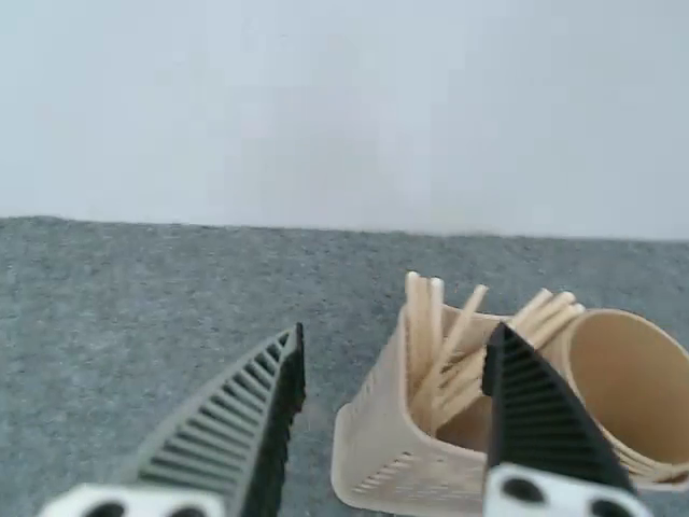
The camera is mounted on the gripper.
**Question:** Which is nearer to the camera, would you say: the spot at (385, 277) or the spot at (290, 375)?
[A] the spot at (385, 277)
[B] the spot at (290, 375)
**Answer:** B

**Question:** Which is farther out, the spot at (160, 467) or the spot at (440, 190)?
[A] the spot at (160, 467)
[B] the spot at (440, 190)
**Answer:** B

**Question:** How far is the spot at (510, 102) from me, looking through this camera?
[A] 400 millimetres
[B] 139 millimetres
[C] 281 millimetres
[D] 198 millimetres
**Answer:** A

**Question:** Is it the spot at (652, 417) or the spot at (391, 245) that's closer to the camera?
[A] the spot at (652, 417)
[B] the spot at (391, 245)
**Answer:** A

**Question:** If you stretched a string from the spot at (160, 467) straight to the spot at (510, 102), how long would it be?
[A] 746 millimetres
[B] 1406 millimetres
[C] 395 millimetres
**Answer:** C

